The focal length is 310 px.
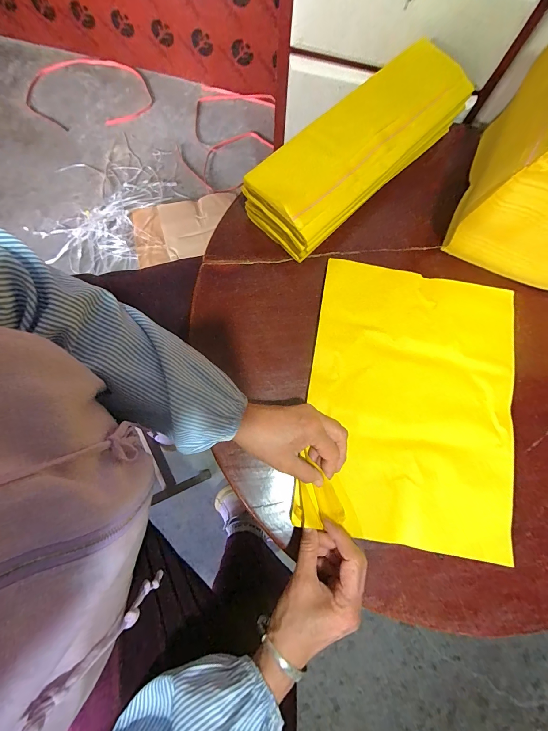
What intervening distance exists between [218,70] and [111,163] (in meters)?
0.513

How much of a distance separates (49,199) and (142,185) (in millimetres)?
313

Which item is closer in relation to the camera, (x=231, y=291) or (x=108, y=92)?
(x=231, y=291)

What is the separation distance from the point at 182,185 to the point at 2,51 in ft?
3.028

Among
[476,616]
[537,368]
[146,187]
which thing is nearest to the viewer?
[476,616]

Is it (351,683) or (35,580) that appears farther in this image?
(351,683)

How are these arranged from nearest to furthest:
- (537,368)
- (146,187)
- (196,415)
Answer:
(196,415) → (537,368) → (146,187)

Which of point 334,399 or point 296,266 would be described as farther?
point 296,266

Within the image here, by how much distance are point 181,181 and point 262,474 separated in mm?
1082

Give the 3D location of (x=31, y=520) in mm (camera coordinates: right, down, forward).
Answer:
(-141, 90, 178)

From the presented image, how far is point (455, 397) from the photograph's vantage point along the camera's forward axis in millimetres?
410

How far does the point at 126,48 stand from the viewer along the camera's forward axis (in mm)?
1108

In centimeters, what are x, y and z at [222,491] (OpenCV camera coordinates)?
(-13.3, 32.3, 78.4)

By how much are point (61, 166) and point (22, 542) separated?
134.8 centimetres

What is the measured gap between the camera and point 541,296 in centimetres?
45.2

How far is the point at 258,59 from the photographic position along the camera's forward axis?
1052 mm

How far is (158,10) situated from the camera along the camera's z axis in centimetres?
98.6

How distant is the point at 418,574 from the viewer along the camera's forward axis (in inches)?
14.58

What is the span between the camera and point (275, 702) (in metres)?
0.274

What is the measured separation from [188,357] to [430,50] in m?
0.557

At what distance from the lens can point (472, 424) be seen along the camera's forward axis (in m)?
0.401

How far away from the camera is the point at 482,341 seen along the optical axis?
42.2 centimetres

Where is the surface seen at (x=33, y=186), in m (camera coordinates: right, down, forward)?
(-0.830, -0.618, 1.056)
